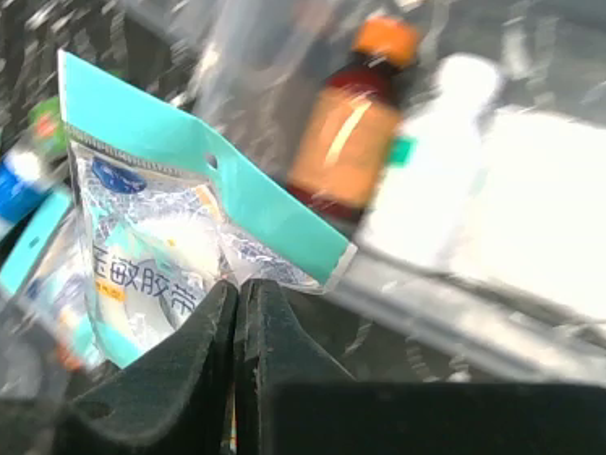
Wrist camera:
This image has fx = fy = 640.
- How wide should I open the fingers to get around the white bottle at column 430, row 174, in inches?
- Approximately 1.6 inches.
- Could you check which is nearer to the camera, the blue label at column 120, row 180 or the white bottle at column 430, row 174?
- Looks like the blue label.
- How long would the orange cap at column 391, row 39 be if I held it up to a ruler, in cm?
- Around 2.8 centimetres, longest side.
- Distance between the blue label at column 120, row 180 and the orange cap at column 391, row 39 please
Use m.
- Estimated: 0.195 metres.
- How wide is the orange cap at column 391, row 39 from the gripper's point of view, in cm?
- Probably around 2.0 centimetres.
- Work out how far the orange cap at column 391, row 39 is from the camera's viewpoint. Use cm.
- Close to 30.7 centimetres.
